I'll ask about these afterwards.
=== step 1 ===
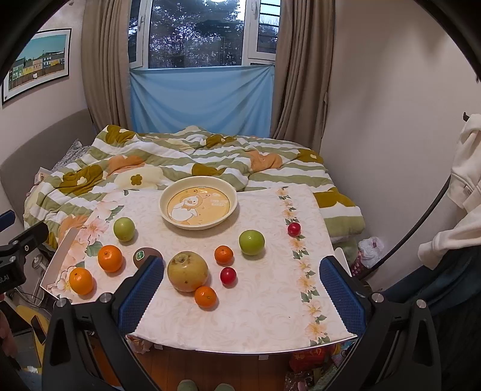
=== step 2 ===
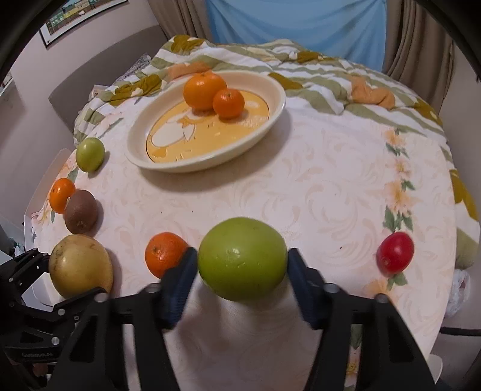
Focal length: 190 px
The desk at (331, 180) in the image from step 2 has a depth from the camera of 15.2 cm.
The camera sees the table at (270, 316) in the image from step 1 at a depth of 27.1 cm.
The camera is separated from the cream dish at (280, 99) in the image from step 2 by 16.9 cm.
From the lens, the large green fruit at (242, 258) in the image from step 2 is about 8.8 cm away.
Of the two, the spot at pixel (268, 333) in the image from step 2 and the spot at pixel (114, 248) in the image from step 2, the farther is the spot at pixel (114, 248) in the image from step 2.
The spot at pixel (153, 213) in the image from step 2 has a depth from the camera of 16.7 cm.
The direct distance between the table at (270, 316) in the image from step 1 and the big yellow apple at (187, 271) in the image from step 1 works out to 16.0 cm.
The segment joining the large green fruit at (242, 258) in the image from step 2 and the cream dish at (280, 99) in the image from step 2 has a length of 16.4 cm.
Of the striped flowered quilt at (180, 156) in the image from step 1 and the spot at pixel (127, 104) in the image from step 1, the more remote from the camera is the spot at pixel (127, 104) in the image from step 1.
